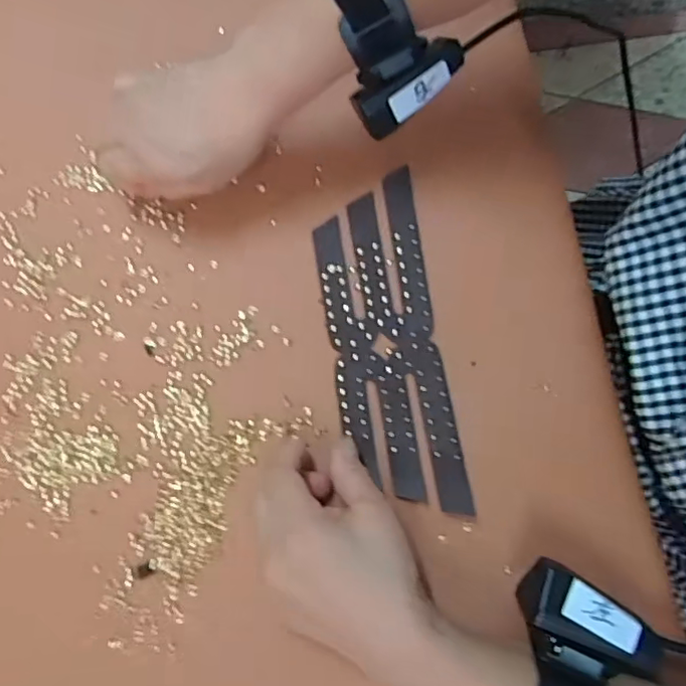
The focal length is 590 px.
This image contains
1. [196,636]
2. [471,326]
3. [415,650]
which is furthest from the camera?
[471,326]

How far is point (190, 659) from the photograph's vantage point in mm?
334

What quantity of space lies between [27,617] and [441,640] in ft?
0.77

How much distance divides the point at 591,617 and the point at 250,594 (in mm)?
185

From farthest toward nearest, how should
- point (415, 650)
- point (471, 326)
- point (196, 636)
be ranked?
point (471, 326) > point (196, 636) > point (415, 650)

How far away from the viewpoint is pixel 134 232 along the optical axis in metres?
0.39

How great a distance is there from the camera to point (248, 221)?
39.6 cm

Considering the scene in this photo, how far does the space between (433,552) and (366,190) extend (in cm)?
23.5

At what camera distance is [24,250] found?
0.39m

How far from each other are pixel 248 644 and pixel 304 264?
0.23 m

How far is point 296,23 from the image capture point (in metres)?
0.31

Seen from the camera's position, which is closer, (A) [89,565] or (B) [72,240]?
(A) [89,565]

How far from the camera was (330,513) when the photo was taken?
0.30 metres

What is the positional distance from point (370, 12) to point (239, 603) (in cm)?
33.2

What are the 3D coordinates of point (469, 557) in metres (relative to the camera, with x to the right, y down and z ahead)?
(0.074, 0.126, 0.346)

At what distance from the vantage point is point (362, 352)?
374mm

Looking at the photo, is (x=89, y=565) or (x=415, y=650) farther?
(x=89, y=565)

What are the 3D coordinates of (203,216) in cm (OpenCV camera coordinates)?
(-9.4, -8.5, 39.6)

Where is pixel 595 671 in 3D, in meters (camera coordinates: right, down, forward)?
(0.128, 0.166, 0.296)

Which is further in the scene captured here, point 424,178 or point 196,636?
point 424,178

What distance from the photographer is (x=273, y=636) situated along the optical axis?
336mm

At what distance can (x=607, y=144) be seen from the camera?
121.3 centimetres

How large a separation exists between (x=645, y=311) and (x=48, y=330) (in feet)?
1.17
